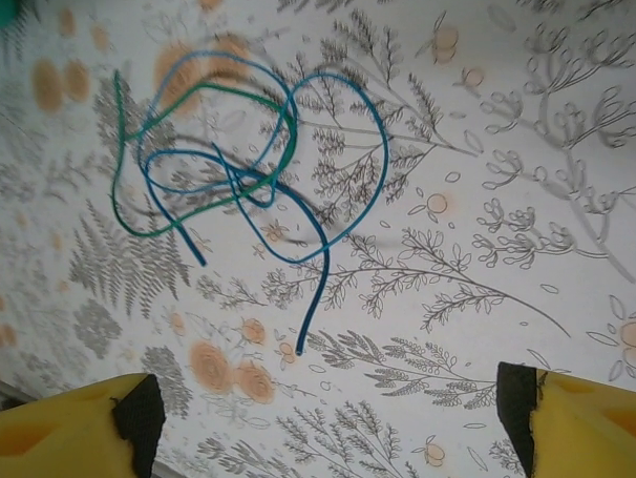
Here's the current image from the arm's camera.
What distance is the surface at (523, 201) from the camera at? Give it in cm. 16.6 cm
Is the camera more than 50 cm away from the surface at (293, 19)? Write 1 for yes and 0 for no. 0
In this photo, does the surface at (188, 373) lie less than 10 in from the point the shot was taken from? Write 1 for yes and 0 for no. 0
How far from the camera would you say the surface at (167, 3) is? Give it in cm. 23.9 cm
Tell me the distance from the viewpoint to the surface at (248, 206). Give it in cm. 24.2 cm
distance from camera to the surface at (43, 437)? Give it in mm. 71 mm
